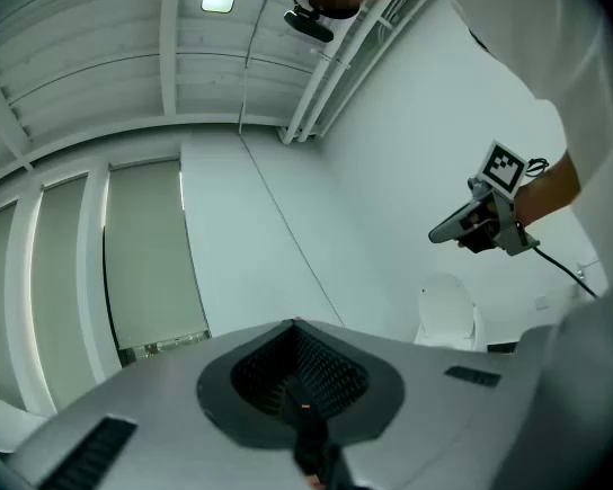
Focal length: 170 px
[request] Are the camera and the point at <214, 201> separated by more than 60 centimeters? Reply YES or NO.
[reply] YES
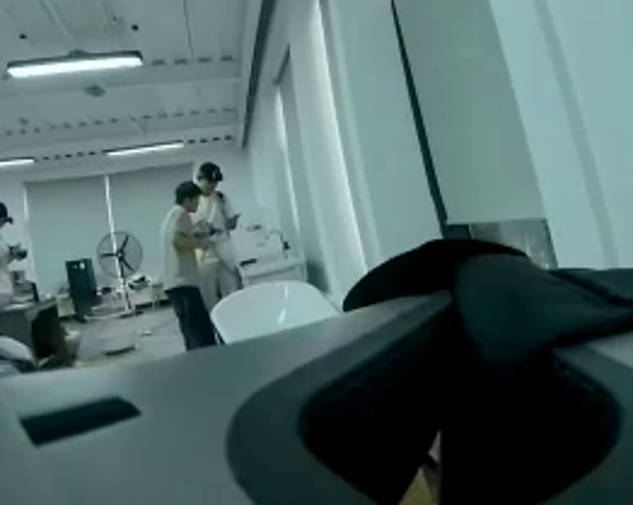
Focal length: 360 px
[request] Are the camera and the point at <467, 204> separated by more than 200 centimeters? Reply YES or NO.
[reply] NO
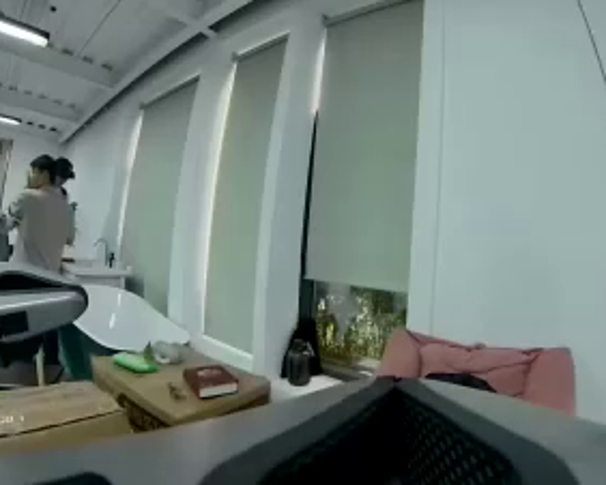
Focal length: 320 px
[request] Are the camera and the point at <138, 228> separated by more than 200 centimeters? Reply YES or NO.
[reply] YES
